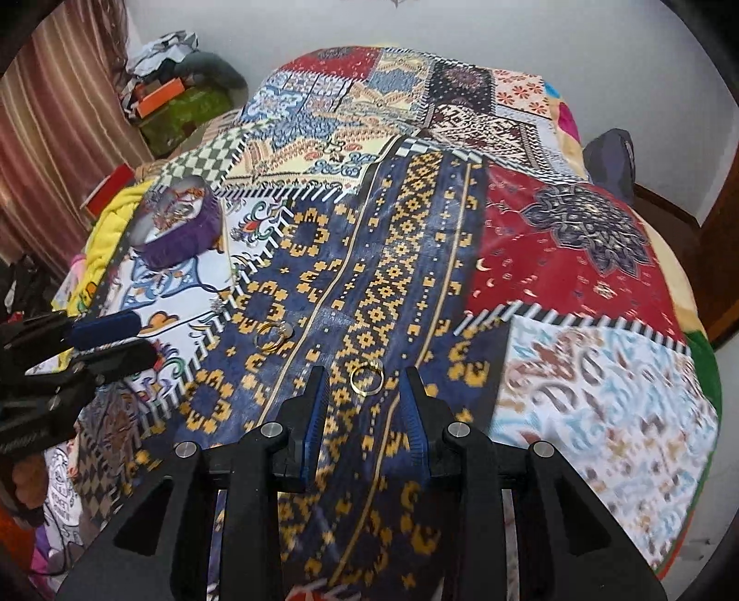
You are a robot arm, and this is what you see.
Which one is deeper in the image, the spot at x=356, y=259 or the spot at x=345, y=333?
spot at x=356, y=259
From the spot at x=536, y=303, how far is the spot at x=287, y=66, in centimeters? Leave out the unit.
75.9
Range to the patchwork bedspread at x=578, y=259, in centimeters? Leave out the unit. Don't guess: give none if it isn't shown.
12.8
